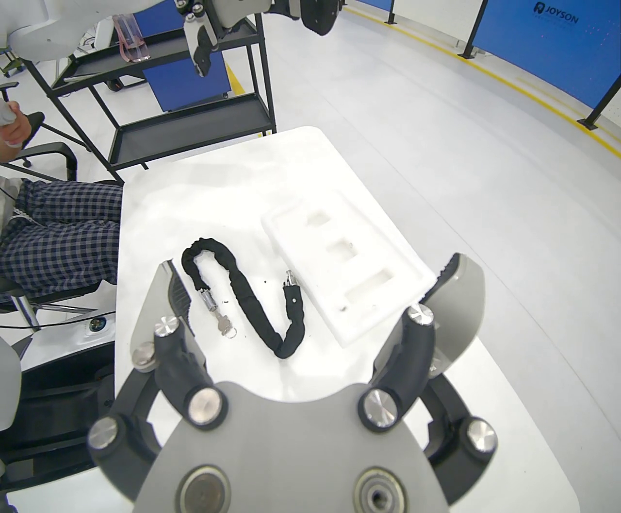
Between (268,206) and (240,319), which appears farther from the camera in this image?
(268,206)

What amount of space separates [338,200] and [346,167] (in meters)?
0.15

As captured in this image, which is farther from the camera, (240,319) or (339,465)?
(240,319)

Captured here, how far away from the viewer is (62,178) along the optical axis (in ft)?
5.34

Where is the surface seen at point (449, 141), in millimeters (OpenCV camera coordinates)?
(1116, -784, 1658)

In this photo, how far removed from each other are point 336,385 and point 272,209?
1.272 ft

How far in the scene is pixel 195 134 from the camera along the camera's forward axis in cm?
112.1

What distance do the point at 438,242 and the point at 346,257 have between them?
3.244 feet

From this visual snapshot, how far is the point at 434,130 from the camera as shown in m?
1.73

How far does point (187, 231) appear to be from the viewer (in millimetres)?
534

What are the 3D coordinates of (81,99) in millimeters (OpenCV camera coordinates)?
(-2354, -1575, 2308)

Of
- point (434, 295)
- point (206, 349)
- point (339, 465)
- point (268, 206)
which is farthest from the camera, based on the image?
point (268, 206)

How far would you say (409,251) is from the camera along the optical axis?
16.87 inches

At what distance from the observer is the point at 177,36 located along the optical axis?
95.6cm

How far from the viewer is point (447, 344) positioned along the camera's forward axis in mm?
81

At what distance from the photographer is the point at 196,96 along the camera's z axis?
75.78 inches

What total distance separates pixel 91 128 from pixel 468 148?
3123mm
